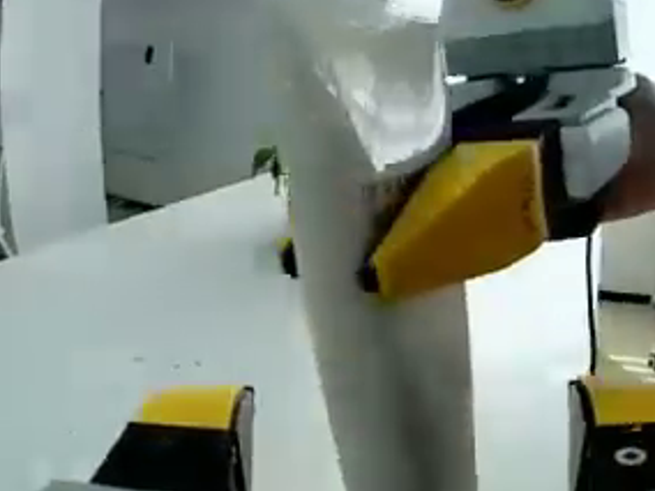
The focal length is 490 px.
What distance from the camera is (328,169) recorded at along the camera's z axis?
0.09m

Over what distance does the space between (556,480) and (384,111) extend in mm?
491

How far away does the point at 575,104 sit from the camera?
0.395ft

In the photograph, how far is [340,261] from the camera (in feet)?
0.30

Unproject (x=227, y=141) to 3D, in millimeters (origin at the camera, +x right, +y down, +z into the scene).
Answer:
(-672, -661, 3117)

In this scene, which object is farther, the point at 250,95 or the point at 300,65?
the point at 250,95

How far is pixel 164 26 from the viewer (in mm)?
3140

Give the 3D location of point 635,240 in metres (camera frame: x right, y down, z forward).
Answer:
(1.557, 0.027, 2.136)

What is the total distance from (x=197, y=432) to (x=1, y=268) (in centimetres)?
111.1

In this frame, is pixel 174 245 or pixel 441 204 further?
pixel 174 245

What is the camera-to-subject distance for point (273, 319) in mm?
794

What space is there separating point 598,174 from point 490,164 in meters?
0.05

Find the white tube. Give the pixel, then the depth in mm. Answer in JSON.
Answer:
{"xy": [384, 372], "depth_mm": 97}

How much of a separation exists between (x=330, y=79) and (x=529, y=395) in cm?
59.7

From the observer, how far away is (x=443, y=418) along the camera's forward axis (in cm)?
10.7

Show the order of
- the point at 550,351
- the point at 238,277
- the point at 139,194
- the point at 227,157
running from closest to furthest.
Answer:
1. the point at 550,351
2. the point at 238,277
3. the point at 227,157
4. the point at 139,194

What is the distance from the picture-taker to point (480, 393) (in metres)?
0.59

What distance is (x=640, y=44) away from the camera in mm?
1810
